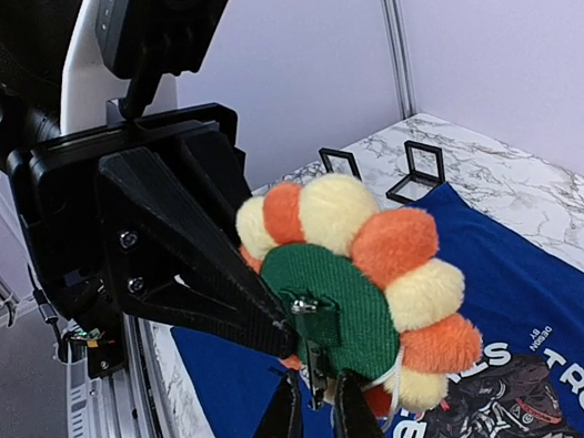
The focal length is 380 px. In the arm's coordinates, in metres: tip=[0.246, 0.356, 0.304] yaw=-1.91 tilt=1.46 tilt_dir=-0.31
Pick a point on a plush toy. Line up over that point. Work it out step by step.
Plush toy: pixel (344, 263)
Going straight down, the gripper lands at: (316, 385)
Gap right in the picture ≈ 0.015 m
Gap up in the picture ≈ 0.008 m
Picture right, in the arm's axes = (cos(yaw), sin(yaw)) = (cos(-1.91), sin(-1.91)) = (-0.333, -0.943)
Picture up, in the arm's axes = (-sin(yaw), cos(yaw)) = (0.943, -0.333)
Move = gap right · picture right + gap up · picture up = 0.015 · (-0.333, -0.943) + 0.008 · (0.943, -0.333) = (0.003, -0.017) m
New position = tip + move = (0.246, 0.356) + (0.003, -0.017) = (0.249, 0.339) m
Distance to move = √(0.003² + (-0.017)²) = 0.017 m
Lined up to begin with (within 0.02 m)? 0.017 < 0.02, so yes
